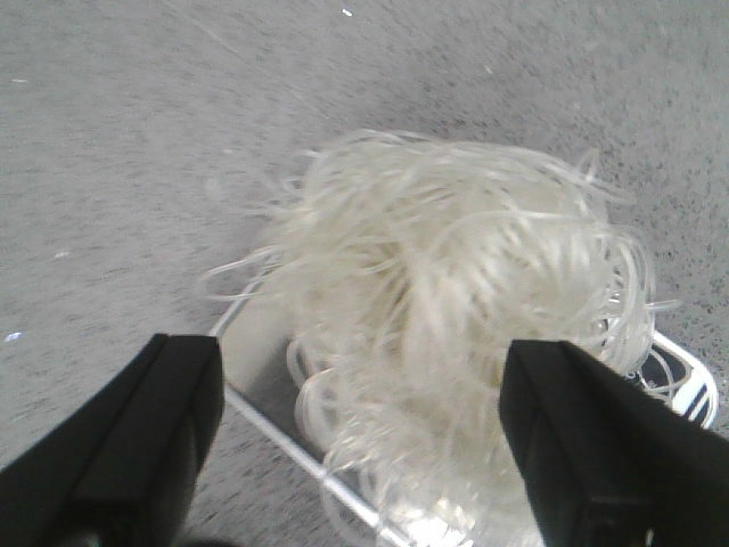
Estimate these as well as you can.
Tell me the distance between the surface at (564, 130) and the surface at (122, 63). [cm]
It comes to 27.5 centimeters.

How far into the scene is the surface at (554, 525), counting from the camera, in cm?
The depth is 8.2 centimeters.

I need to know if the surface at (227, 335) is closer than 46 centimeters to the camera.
Yes.

